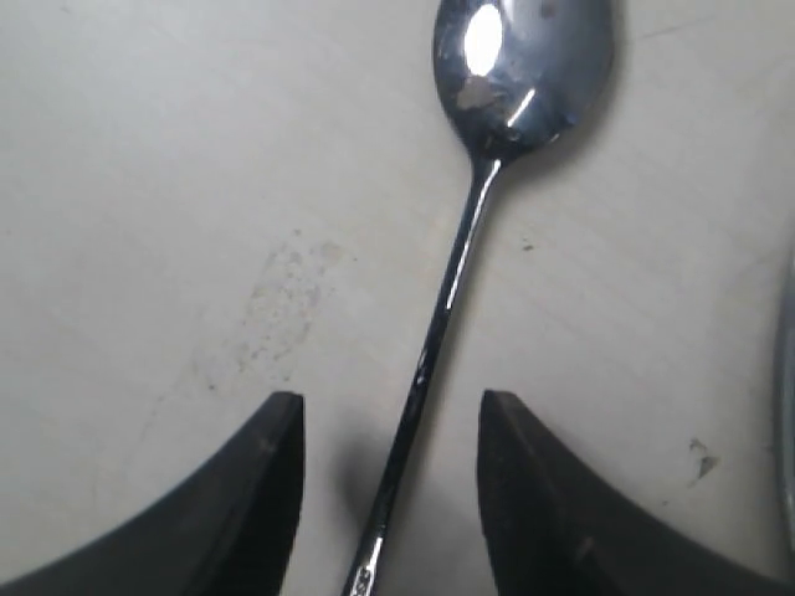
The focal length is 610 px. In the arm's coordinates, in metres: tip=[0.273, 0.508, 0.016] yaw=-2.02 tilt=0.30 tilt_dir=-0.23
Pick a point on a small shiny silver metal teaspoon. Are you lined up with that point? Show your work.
Small shiny silver metal teaspoon: at (454, 286)
Spot straight below the gripper: (397, 408)
Error right in the picture ≈ 0.012 m
Error up in the picture ≈ 0.028 m
Picture right, in the arm's axes = (cos(yaw), sin(yaw)) = (cos(-2.02), sin(-2.02)) = (-0.434, -0.901)
Picture up, in the arm's axes = (-sin(yaw), cos(yaw)) = (0.901, -0.434)
Move = error right × picture right + error up × picture up = 0.012 × (-0.434, -0.901) + 0.028 × (0.901, -0.434) = (0.020, -0.023) m
Target = tip + move = (0.273, 0.508) + (0.020, -0.023) = (0.293, 0.485) m
Length of the move = √(0.020² + (-0.023)²) = 0.030 m
Lined up (within 0.02 m)? 0.030 ≥ 0.02, so no
